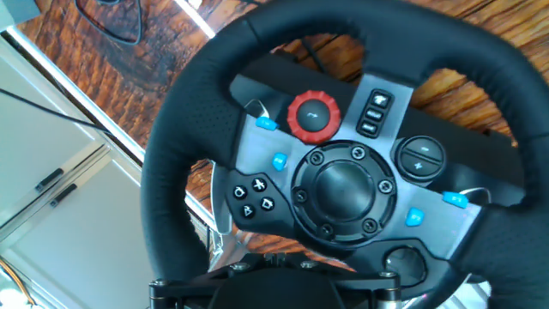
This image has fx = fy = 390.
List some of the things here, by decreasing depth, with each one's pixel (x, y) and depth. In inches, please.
white cabinet: [70, 226], 69.4 in
black cable: [110, 35], 19.2 in
black racing steering wheel: [199, 118], 10.4 in

